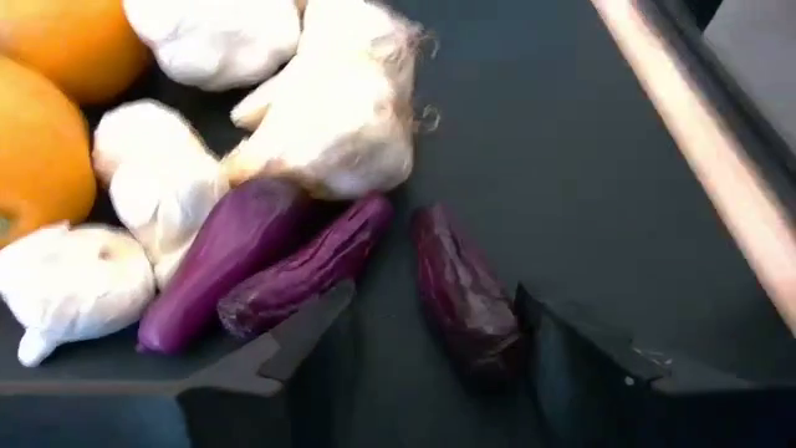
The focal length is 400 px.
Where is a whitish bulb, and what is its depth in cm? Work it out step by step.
Location: (76, 271)
Endpoints: (48, 227), (95, 338)
Size in the image = sqrt((95 - 48)^2 + (338 - 227)^2) = 121 px
True size: about 3.2 cm
Depth = focal length * true size / size in the image = 400 * 3.2 / 121 = 10.6 cm
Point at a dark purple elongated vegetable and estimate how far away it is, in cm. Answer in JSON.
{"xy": [269, 296], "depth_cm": 9.8}
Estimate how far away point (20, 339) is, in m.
0.11
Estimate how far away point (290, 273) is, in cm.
10.1
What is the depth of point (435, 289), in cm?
10.4
